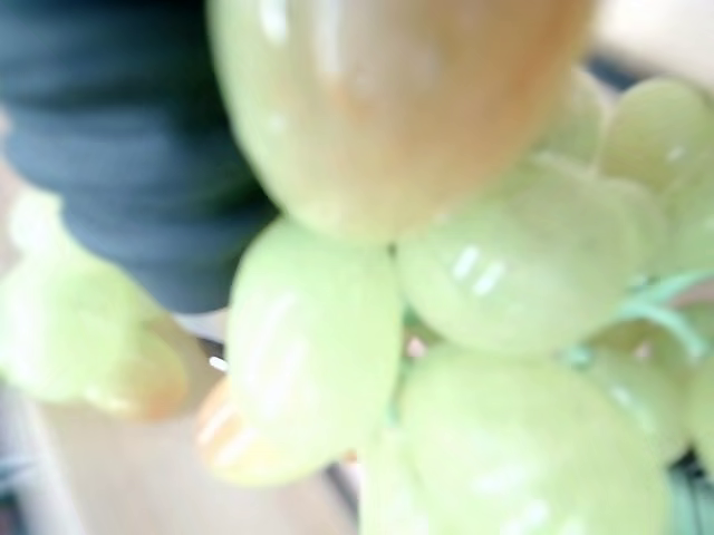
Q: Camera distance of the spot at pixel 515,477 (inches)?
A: approx. 2.5 in
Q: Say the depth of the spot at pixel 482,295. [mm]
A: approx. 65 mm
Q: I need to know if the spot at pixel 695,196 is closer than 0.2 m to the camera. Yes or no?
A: yes
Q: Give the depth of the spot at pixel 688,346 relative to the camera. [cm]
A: approx. 8.6 cm
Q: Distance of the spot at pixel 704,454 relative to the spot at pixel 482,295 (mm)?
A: approx. 77 mm
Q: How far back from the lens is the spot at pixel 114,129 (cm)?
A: approx. 6.5 cm
